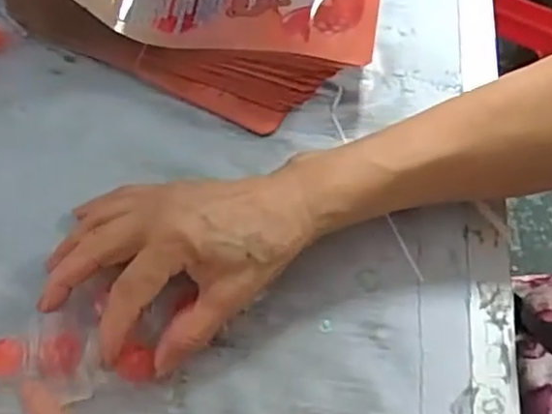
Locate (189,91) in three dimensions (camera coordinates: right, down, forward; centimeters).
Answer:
(-6.0, -8.0, 44.1)

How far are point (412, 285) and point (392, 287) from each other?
1.1 centimetres

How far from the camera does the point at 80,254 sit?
0.354 meters

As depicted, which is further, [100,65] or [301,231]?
[100,65]

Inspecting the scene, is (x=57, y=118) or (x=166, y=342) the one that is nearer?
(x=166, y=342)

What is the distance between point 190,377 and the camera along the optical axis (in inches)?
14.35

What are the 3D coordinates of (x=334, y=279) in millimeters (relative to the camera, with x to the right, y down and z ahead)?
(34, 43, 394)

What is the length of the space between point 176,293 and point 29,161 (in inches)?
5.41

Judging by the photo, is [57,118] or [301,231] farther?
[57,118]

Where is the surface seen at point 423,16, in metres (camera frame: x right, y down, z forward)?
(0.107, -0.139, 0.474)

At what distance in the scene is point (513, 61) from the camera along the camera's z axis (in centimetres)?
112.2

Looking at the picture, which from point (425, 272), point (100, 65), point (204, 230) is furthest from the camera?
point (100, 65)

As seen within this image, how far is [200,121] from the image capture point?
1.415 ft

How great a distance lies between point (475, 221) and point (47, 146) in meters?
0.277

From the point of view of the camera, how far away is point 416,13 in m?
0.477

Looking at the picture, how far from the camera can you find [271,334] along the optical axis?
0.378m

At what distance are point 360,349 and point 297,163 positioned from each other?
0.363ft

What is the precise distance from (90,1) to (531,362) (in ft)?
1.145

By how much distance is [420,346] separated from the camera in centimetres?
37.8

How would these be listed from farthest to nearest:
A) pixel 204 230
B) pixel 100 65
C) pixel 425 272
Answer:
pixel 100 65 → pixel 425 272 → pixel 204 230

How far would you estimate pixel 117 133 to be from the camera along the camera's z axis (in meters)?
0.422

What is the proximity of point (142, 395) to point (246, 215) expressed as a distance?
4.49 inches

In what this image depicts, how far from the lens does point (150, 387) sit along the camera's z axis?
1.171 feet
